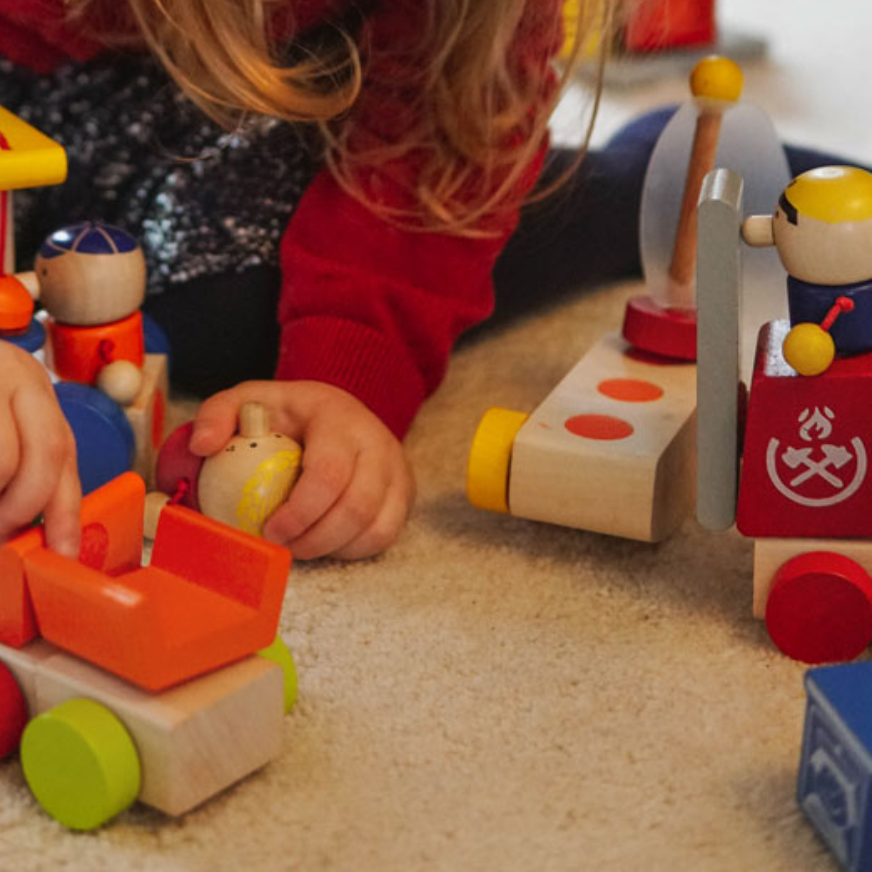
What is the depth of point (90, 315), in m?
1.200
